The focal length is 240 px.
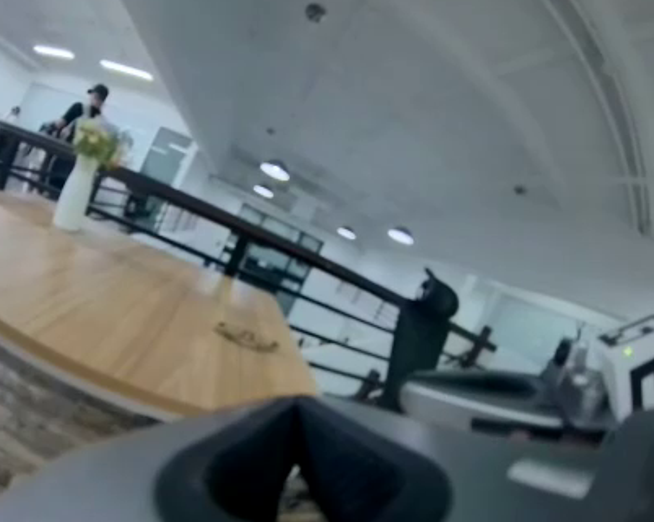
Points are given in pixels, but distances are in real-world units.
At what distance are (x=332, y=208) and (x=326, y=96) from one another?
3.65 meters

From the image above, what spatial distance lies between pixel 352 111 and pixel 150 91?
171.62 inches

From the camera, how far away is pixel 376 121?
375.1 cm

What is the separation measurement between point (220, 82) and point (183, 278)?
11.881 ft

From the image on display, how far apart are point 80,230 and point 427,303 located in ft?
4.23

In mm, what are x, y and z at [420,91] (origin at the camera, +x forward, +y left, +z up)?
(2925, -1306, 2269)

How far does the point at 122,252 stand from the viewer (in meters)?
0.61

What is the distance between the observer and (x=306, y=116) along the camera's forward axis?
157.81 inches

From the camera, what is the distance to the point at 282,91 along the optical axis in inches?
138.41

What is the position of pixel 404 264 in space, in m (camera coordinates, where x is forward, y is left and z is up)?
(7.117, -2.256, -0.085)

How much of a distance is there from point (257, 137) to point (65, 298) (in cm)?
547.1

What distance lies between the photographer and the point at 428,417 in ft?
0.45

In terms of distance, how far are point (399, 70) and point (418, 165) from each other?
1.98 meters

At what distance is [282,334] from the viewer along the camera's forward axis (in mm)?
655

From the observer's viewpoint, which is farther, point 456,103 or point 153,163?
point 153,163

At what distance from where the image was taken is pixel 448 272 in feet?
20.30

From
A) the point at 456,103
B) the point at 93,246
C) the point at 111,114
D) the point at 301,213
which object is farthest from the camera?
the point at 301,213

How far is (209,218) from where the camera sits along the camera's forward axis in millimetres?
1045

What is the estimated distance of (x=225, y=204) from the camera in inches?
261.76

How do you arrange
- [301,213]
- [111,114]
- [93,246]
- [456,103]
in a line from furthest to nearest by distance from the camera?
[301,213], [111,114], [456,103], [93,246]

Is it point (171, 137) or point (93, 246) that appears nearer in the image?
point (93, 246)

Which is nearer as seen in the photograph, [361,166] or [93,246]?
[93,246]

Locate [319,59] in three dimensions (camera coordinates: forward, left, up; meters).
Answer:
(2.813, 0.020, 2.718)
